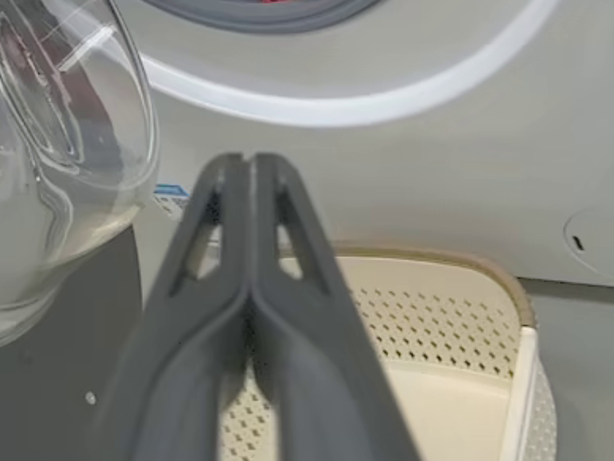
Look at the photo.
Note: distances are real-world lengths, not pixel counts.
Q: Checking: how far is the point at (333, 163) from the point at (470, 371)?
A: 16.8cm
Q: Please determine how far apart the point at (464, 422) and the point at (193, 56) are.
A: 32.6cm
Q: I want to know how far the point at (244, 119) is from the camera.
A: 53.2cm
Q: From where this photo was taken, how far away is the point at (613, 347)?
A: 59.5cm
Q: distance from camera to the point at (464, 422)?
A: 59.0cm
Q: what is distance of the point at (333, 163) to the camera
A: 53.8cm
